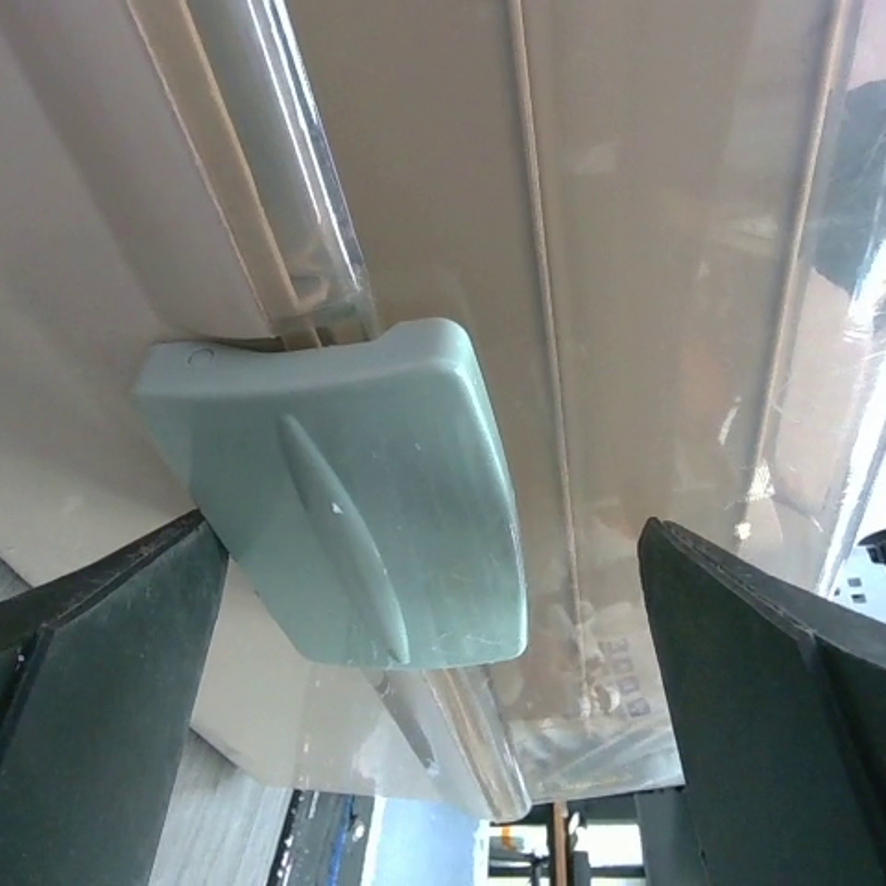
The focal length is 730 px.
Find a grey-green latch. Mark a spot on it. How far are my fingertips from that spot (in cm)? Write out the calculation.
Where the fingertips would meet: at (432, 528), depth ≈ 14.9 cm
Grey-green latch: at (340, 491), depth ≈ 12.0 cm
Forward = object depth − fingertip depth = 12.0 − 14.9 = -2.9 cm
Right of the fingertips ≈ -1.5 cm
Down from the fingertips ≈ -0.9 cm
Distance = √(forward² + right² + down²) = √((-2.9)² + (-1.5)² + (-0.9)²) = 3.4 cm
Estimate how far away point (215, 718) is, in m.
0.243
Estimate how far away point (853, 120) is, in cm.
10.1
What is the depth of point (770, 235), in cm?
11.3
